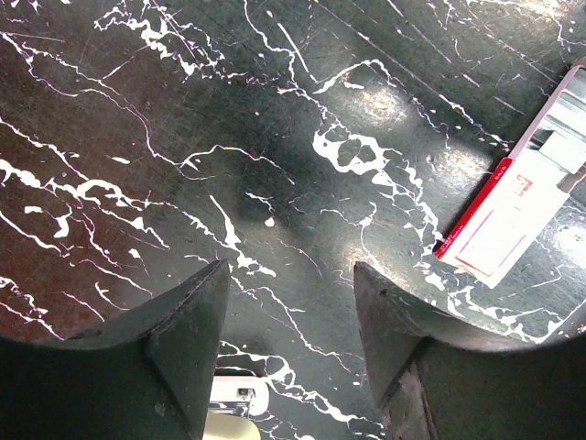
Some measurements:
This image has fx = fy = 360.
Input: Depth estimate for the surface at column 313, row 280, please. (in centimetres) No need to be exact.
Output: 23 cm
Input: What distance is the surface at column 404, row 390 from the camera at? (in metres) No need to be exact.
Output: 0.08 m
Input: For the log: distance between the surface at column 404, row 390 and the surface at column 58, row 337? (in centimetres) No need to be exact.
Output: 26 cm
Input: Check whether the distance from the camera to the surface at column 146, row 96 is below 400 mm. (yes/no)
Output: Yes
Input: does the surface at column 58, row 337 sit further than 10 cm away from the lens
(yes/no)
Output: Yes
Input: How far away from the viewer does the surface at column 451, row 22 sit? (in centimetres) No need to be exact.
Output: 18 cm
